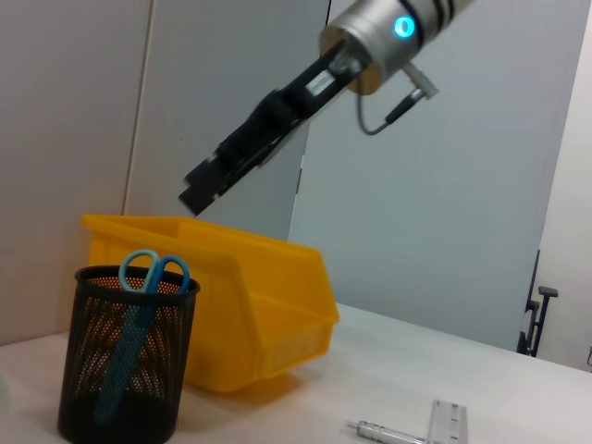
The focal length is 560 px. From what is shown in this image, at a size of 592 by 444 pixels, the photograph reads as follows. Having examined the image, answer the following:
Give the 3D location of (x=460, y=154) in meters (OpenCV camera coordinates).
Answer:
(0.271, -0.111, 0.899)

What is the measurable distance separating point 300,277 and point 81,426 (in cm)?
25.8

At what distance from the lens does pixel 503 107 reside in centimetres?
88.3

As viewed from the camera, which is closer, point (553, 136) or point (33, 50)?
point (33, 50)

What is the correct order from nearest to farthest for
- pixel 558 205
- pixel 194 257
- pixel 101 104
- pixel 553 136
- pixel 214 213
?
1. pixel 194 257
2. pixel 101 104
3. pixel 214 213
4. pixel 553 136
5. pixel 558 205

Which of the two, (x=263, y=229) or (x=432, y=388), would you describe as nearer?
(x=432, y=388)

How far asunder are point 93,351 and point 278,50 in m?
0.58

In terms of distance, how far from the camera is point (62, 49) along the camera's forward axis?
50.1 cm

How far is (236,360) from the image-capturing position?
450 mm

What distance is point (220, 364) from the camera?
459 mm

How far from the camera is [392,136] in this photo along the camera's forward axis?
0.92m

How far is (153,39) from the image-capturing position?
1.941 ft

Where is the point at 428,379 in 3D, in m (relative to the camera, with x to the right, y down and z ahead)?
(0.149, 0.167, 0.607)

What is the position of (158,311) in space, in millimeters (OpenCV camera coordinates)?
(-83, 55, 357)

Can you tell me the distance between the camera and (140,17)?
0.57 m

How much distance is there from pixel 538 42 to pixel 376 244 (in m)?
0.40

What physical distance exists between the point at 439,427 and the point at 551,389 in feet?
0.80

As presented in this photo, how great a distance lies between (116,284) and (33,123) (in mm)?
175

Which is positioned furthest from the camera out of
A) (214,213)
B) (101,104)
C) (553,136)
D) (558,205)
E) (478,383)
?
(558,205)

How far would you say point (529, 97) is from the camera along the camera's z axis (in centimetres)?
87.6

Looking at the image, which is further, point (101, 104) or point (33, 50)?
point (101, 104)

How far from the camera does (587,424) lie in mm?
555

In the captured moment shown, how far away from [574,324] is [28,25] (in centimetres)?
245.5
